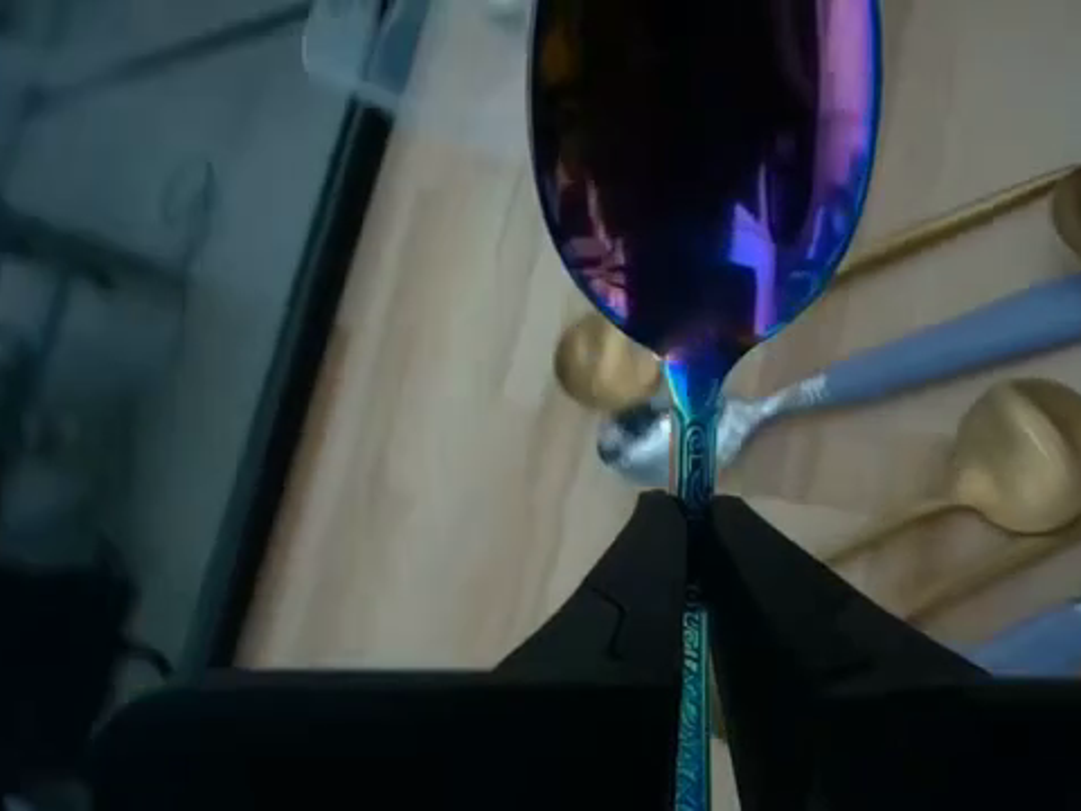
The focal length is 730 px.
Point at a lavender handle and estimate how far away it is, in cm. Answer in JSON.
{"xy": [1079, 305], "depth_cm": 19.6}
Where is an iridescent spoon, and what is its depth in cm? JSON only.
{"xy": [706, 100], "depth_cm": 9.0}
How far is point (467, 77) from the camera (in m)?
0.37
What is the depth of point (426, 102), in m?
0.39
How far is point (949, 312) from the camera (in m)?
0.22
